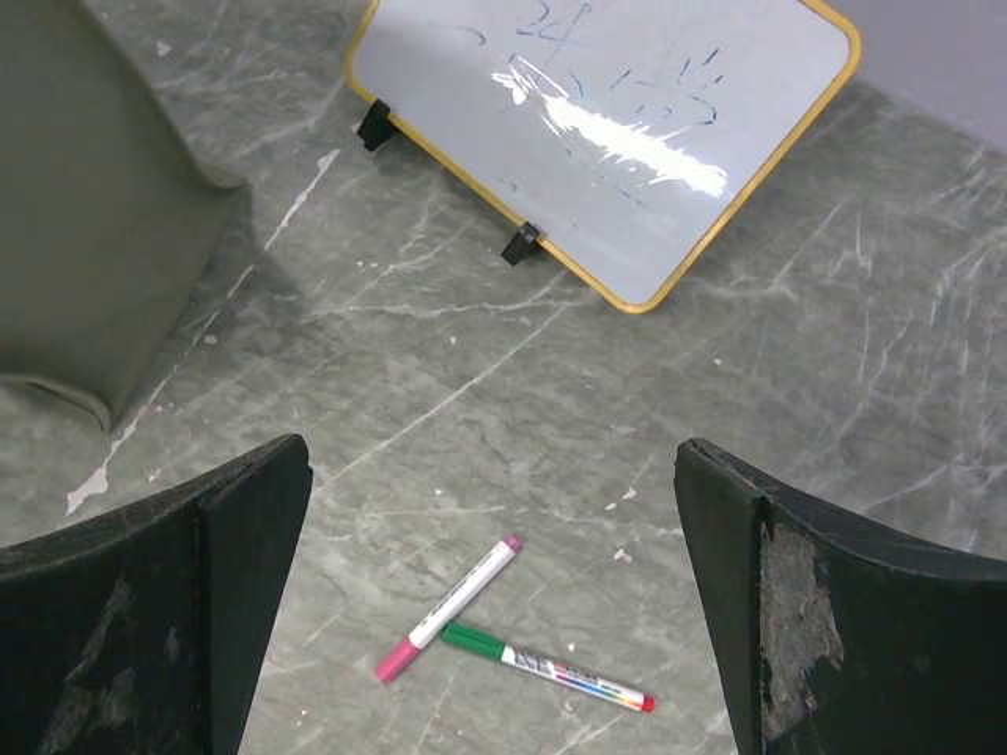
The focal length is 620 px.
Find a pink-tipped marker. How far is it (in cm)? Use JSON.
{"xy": [491, 565], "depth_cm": 40.5}
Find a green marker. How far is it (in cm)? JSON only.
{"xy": [457, 636], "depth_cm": 39.5}
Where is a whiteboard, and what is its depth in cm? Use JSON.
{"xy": [617, 125], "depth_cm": 40.5}
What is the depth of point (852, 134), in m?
0.488
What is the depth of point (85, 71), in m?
0.311
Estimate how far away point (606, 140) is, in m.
0.409
